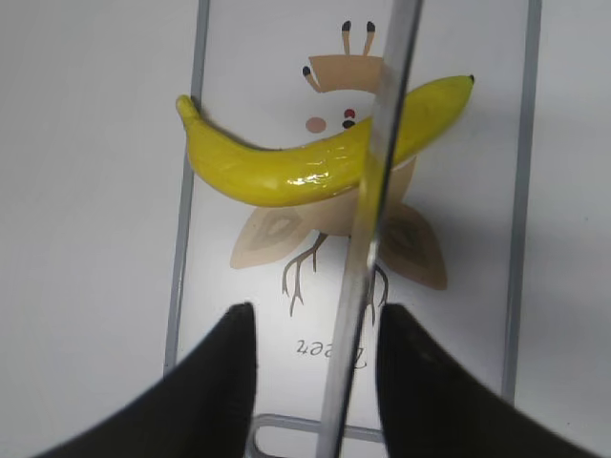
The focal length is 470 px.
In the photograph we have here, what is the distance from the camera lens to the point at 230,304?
0.31m

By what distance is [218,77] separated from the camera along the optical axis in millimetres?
316

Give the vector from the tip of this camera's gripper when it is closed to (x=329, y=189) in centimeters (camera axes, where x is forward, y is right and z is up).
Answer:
(15.9, 1.1, 4.8)

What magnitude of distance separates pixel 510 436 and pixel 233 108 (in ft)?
0.92

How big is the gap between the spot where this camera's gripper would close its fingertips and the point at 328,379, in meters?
0.20

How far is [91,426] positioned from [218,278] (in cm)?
13.8

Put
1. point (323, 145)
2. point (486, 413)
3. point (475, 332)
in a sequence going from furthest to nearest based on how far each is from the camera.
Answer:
point (475, 332), point (323, 145), point (486, 413)

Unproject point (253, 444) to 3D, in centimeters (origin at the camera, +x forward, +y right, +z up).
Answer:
(31.0, -3.6, -15.1)

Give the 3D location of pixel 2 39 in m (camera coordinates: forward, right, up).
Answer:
(0.339, -0.220, 0.126)

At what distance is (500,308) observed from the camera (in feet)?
0.96

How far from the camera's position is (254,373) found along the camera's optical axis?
116 mm

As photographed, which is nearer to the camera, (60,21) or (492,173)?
(492,173)

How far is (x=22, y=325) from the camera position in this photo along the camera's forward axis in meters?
0.33

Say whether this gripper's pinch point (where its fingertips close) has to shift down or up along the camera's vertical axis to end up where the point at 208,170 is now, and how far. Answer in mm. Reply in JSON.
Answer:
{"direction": "up", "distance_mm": 60}

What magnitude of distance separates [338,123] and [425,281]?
116 mm

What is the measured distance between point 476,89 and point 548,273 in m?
0.12

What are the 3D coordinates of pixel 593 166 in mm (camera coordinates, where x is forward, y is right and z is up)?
(293, 176, 30)

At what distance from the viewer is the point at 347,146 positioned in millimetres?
269

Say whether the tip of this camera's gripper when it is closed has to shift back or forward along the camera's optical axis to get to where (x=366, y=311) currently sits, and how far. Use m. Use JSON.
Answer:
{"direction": "forward", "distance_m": 0.182}

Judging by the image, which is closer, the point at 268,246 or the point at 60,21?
the point at 268,246

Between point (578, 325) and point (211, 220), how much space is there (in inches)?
9.54

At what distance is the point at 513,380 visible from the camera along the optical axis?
293mm

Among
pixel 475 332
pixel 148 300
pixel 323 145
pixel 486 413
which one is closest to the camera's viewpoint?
pixel 486 413

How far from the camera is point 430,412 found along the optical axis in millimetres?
75

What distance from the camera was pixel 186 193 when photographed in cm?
31.8

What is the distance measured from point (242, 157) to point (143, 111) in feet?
0.31

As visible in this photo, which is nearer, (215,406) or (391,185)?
(215,406)
